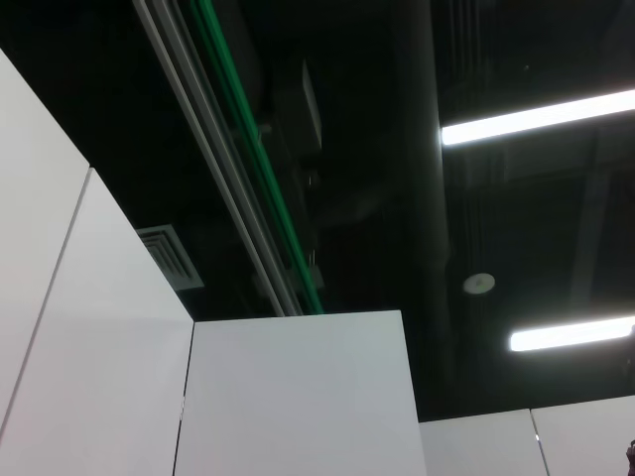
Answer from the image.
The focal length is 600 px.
- camera range to the point at column 392, row 198: 3.19 metres
- camera depth of the point at column 131, row 415: 0.85 metres
- the point at column 198, row 269 or the point at column 465, row 272 farther away: the point at column 465, row 272
- distance to the point at column 560, row 263 minus distance to the point at column 350, row 58: 1.16 metres
